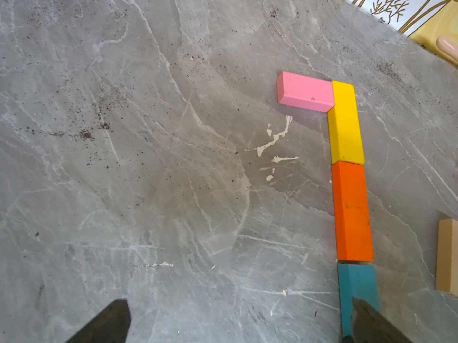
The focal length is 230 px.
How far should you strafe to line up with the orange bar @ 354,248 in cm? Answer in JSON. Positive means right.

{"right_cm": 10.8}

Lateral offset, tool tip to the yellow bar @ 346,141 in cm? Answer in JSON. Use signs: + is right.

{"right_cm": 11.5}

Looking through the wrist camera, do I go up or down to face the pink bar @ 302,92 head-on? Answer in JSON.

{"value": "up"}

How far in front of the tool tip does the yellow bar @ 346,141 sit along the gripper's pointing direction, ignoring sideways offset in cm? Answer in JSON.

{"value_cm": 16.8}

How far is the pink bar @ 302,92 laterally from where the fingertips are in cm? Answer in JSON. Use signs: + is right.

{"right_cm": 7.0}

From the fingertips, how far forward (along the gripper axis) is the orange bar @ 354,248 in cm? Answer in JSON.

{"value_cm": 9.8}

